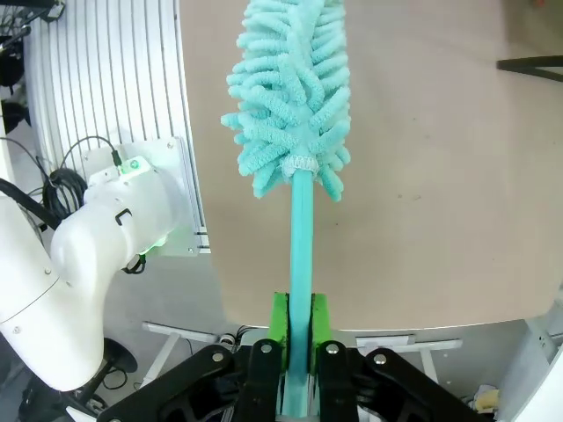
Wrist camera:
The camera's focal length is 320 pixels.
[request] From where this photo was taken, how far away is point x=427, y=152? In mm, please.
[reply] 343 millimeters
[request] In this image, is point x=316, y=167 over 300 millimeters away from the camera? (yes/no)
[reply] no
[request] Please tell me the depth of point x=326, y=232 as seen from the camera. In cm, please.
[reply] 41.8 centimeters
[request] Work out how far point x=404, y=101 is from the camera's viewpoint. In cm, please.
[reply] 32.7 centimeters
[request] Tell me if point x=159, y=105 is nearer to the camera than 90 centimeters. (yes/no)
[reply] yes
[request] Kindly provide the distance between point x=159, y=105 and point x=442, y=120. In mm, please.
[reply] 431 millimeters
